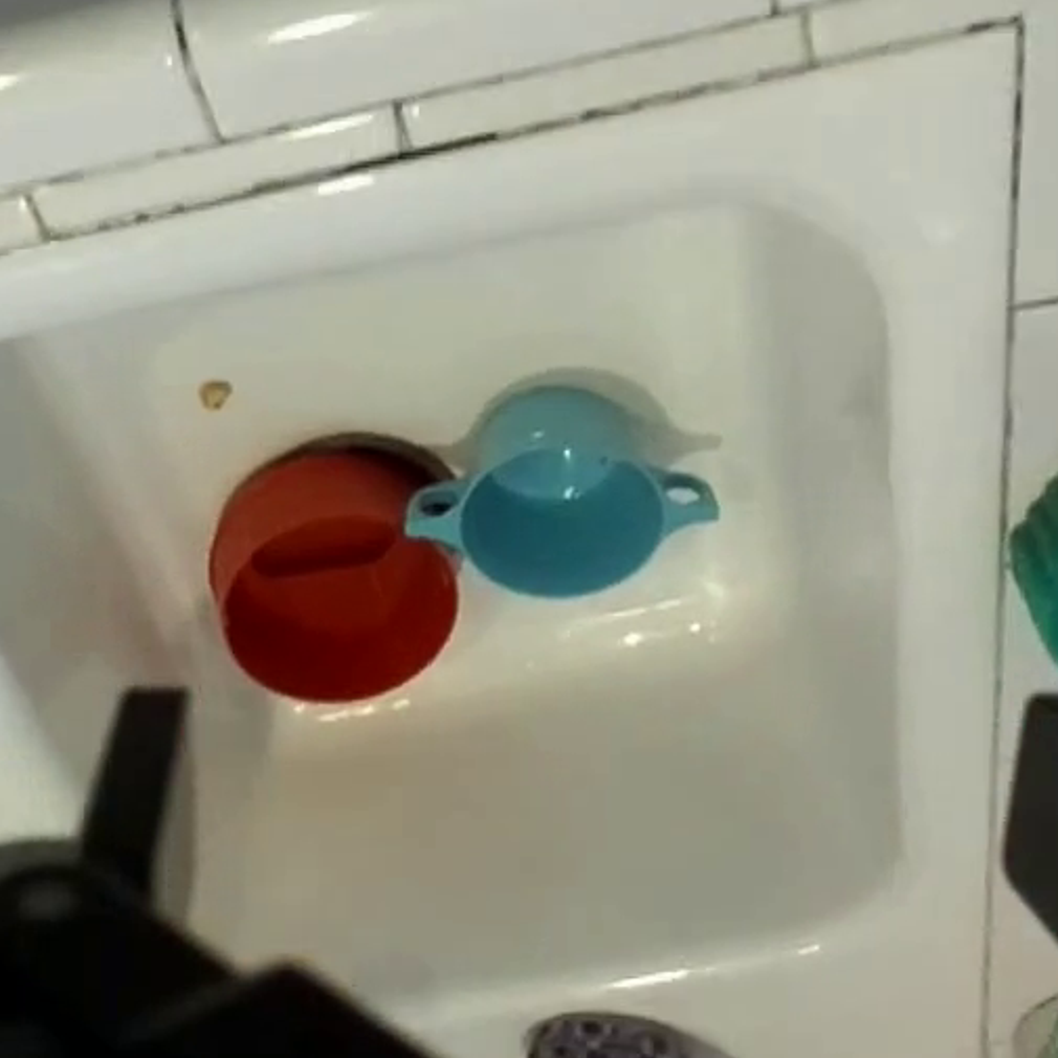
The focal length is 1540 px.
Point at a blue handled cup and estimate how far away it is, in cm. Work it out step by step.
Pixel: (564, 512)
Opposite edges: (495, 581), (640, 426)
Apparent span = √((640 − 495)² + (581 − 426)²) = 212 px
True span ≈ 10.3 cm
Depth = focal length × true span ÷ apparent span = 1540 × 10.3 ÷ 212 = 74.8 cm
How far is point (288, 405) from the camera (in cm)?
75.2
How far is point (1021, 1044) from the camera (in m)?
0.775
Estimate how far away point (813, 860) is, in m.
0.724
